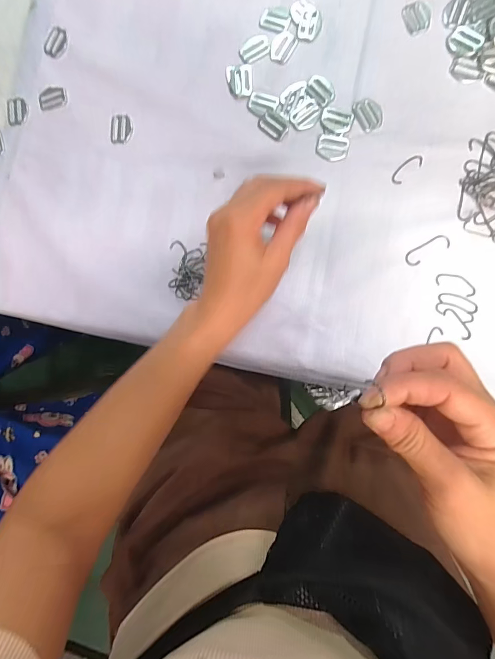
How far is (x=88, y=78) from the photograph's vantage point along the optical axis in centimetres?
40.7

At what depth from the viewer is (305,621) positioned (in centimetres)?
26.7

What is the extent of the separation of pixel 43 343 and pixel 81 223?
16.52 inches

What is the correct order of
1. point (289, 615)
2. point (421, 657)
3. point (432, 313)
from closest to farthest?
point (421, 657), point (289, 615), point (432, 313)

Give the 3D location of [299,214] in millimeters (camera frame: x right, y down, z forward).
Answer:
(39, -86, 268)

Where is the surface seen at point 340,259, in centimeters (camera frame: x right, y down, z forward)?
(9.4, -7.1, 36.2)

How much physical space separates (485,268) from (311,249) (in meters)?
0.17

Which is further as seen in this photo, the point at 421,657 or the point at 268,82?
the point at 268,82

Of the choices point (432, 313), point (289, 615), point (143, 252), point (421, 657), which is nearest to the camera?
point (421, 657)

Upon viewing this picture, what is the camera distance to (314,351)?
359 mm

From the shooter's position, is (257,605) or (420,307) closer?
(257,605)

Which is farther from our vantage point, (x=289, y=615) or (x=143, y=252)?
(x=143, y=252)

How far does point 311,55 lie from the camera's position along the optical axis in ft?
1.25

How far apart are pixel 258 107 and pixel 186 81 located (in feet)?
0.29

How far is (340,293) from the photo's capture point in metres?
0.36

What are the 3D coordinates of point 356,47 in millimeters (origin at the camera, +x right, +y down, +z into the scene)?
(113, -293, 371)

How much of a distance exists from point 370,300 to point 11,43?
50.1 centimetres

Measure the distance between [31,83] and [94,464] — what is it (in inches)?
16.99

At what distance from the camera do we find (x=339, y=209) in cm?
36.4

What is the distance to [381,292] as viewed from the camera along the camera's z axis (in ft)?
1.17

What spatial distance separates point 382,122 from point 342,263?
0.500 feet

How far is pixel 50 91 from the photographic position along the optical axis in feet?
1.35

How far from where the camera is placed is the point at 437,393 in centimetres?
17.2
